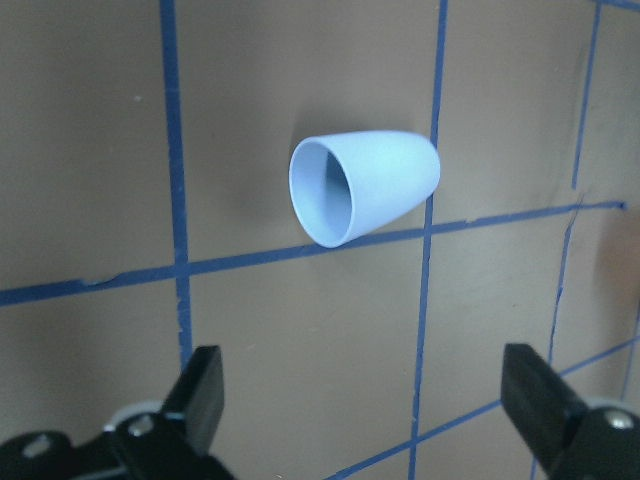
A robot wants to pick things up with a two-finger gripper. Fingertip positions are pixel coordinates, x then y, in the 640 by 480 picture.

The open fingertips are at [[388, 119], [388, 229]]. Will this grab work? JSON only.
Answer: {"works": true}

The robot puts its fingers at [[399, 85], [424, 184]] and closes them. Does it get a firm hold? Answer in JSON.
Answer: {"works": false, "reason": "slips"}

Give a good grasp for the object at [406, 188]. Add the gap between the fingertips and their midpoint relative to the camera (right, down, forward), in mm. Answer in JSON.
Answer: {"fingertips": [[378, 119], [379, 233]], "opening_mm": 90, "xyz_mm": [40, -48, 370]}

